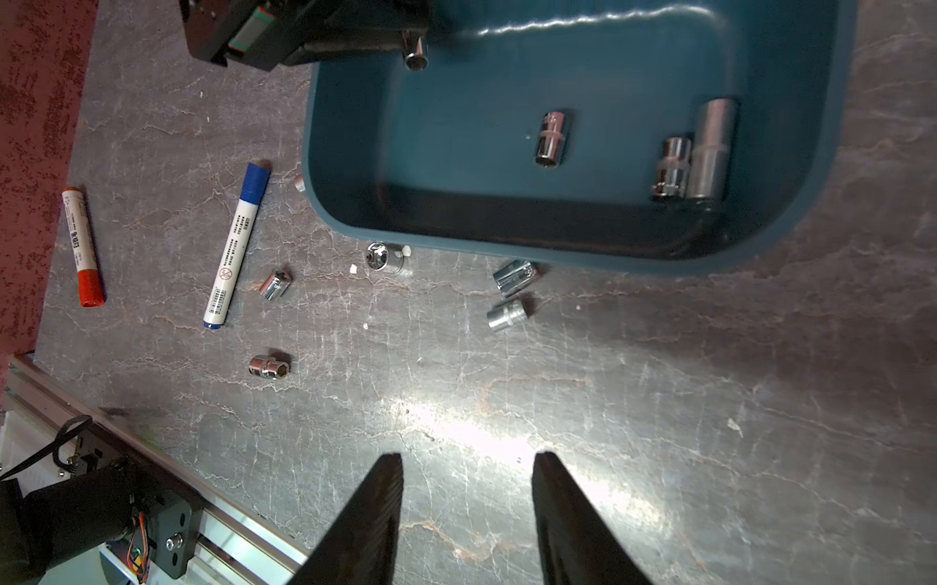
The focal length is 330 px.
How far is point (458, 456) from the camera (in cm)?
22.5
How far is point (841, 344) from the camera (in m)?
0.16
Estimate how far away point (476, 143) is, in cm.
22.9
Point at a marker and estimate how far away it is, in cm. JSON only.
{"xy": [255, 179], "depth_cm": 28.8}
